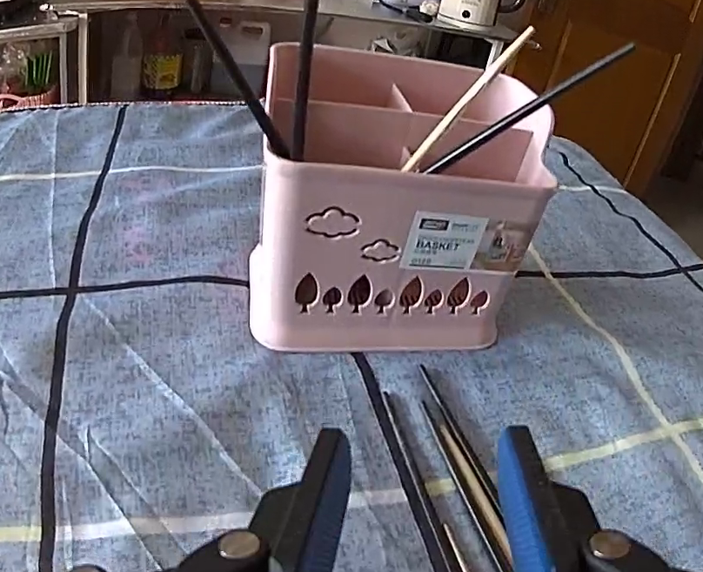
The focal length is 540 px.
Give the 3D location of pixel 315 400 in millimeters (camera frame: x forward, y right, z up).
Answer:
(261, -18, -56)

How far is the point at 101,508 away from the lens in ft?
0.638

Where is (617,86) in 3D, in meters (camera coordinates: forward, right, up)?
(1.512, 0.850, 0.667)

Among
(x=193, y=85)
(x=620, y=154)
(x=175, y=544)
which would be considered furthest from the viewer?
(x=620, y=154)

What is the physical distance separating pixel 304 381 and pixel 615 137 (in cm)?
176.2

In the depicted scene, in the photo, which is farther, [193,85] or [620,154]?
[620,154]

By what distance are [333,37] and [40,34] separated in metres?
0.925

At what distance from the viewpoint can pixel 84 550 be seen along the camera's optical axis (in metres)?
0.177

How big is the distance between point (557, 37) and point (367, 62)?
1351 mm

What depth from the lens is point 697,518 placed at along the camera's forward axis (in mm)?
223

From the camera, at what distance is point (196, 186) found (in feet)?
1.331

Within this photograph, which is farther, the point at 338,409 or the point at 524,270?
the point at 524,270

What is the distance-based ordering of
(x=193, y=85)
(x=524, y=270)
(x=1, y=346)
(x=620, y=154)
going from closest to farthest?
1. (x=1, y=346)
2. (x=524, y=270)
3. (x=193, y=85)
4. (x=620, y=154)

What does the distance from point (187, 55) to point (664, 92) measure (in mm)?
1569

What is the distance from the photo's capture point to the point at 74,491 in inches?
7.75

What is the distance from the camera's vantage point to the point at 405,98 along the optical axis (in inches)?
12.02

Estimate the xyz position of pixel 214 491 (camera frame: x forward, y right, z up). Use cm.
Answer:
(21.4, -6.1, -8.7)

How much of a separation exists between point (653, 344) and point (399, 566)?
0.246 m

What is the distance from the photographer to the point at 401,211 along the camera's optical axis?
0.249m

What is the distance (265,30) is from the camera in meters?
1.377

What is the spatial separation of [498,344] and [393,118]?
15.0 cm

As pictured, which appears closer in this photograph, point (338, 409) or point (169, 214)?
point (338, 409)

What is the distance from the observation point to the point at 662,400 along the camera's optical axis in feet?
0.964
